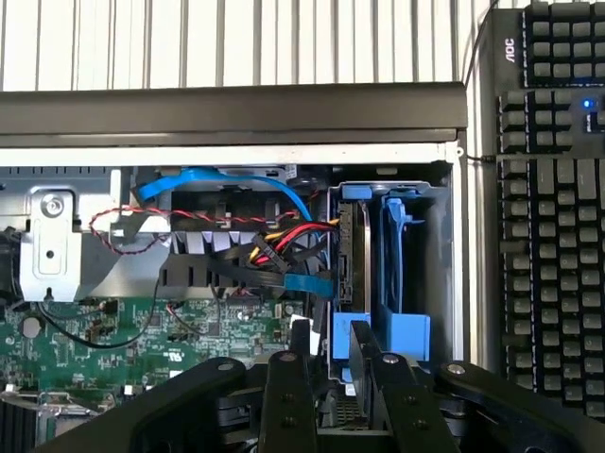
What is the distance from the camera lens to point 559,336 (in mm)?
327

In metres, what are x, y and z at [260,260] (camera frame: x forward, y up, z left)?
(0.190, -0.015, 0.021)

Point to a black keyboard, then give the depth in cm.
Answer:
[553, 216], 33.2 cm

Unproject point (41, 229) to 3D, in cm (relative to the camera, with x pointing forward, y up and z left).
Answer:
(28.7, 0.1, 20.4)

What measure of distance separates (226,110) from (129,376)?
290 millimetres

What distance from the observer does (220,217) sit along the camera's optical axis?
0.27 meters

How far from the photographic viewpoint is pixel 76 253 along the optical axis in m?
0.28

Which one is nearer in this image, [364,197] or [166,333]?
[364,197]

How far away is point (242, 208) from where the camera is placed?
0.895ft

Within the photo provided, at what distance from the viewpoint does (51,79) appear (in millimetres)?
403

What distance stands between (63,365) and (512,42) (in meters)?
0.54

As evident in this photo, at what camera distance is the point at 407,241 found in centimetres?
26.4

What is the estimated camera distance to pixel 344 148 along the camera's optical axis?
8.02 inches

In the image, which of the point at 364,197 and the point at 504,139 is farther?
the point at 504,139

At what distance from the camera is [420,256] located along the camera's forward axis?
0.26 meters

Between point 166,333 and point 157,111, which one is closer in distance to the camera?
point 157,111

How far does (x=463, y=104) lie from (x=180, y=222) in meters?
0.20

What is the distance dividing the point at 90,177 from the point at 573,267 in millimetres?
413
